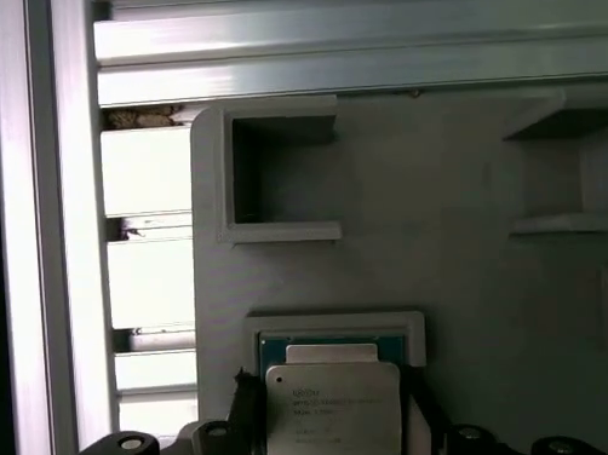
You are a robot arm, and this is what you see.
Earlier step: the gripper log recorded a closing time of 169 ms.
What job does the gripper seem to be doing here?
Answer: It seems to be picking up a processor from a grey holder or placing it there.
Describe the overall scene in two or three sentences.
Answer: A computer processor with a silver metal lid sits at the bottom of the view, between dark gripper parts, in front of a grey moulded holder. The holder is on a grey panel with other raised, bracket-like shapes. Metal bars run along the top and left, with bright white gaps showing between slats.
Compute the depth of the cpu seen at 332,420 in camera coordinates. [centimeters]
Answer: 15.0 cm.
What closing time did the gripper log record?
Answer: 169 ms
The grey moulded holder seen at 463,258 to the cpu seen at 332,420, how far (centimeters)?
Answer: 7.0 cm.
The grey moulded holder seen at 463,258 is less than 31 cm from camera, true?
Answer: Yep.
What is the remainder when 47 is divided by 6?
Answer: The remainder is 5, because 6 times 7 is 42.
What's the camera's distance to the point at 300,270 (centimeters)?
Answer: 16.5 cm.
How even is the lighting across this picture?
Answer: It is uneven, with the left side very bright and washed out while the grey panel is dim.
